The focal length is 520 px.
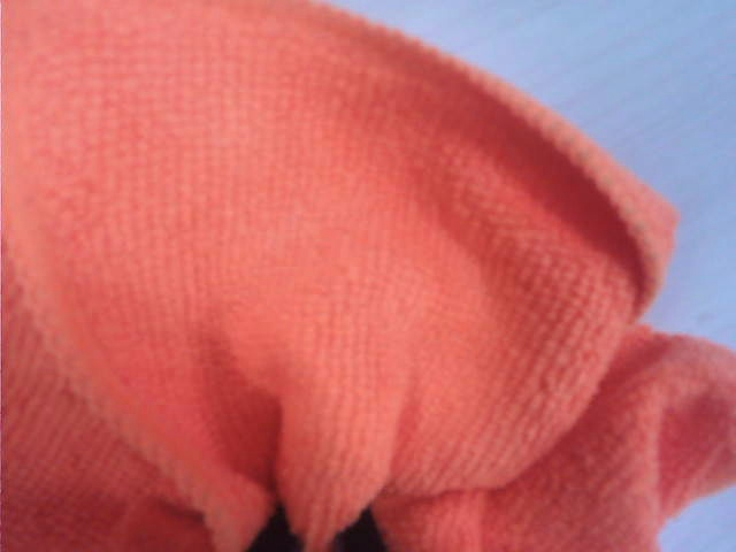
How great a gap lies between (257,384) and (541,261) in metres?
0.052

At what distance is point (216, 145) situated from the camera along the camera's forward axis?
3.43 inches

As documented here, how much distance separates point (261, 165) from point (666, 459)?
0.309ft

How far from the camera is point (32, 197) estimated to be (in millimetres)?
78

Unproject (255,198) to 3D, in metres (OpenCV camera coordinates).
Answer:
(-0.021, -0.013, 0.089)

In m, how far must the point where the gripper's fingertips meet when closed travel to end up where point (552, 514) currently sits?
0.042

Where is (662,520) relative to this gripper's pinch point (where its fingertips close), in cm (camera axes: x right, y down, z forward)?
(6.5, 0.9, 0.7)

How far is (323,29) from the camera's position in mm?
88

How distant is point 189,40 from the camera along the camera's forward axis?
84 millimetres

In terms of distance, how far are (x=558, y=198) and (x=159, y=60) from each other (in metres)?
0.071

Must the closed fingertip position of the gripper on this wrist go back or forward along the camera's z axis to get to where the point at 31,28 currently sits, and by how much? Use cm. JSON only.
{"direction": "back", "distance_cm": 1.9}

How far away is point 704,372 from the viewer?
0.100 m

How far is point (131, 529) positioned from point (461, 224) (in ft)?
0.246

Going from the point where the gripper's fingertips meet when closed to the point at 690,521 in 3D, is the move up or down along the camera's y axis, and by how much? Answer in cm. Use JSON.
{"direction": "down", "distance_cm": 1.9}

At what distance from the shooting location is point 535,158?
93 millimetres

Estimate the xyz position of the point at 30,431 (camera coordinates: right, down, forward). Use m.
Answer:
(-0.054, 0.024, 0.081)

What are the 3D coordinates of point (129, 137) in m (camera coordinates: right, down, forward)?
(-0.039, -0.022, 0.083)

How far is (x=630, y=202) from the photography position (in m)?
0.093

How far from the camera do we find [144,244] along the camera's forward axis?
0.276ft

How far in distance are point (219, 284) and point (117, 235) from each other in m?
0.017

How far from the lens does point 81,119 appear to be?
8.0cm
